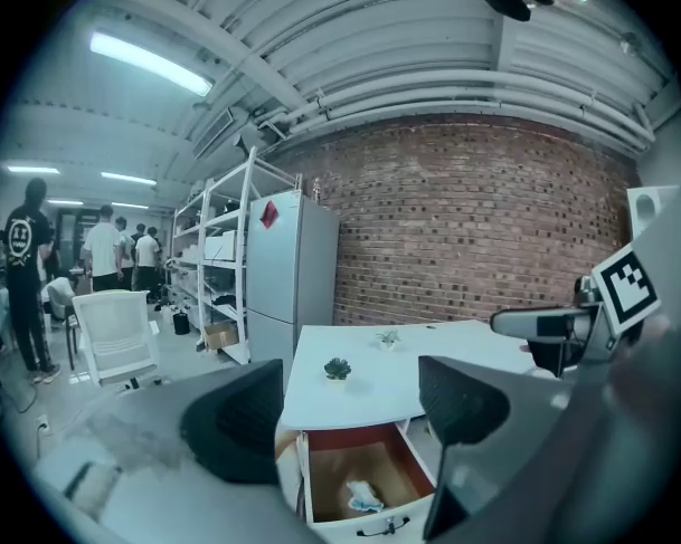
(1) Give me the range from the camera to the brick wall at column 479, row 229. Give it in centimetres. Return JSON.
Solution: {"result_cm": 95}
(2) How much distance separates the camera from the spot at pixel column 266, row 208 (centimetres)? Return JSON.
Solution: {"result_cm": 104}
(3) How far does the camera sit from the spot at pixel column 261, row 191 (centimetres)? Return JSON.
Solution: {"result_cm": 165}
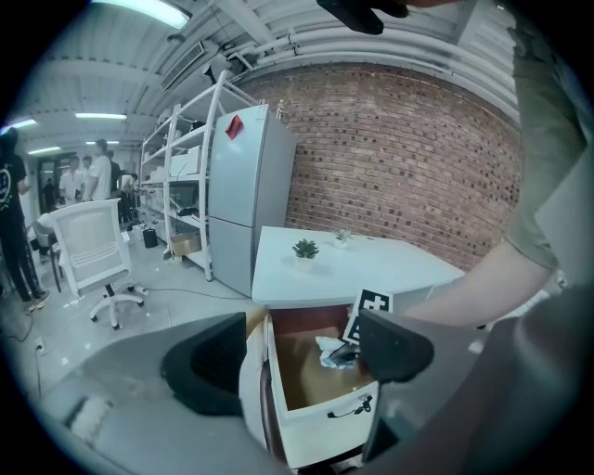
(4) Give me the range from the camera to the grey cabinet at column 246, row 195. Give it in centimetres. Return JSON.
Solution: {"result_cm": 88}
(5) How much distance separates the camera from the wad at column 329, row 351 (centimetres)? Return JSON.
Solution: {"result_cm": 27}
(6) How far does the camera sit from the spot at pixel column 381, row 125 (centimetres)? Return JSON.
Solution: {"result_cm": 88}
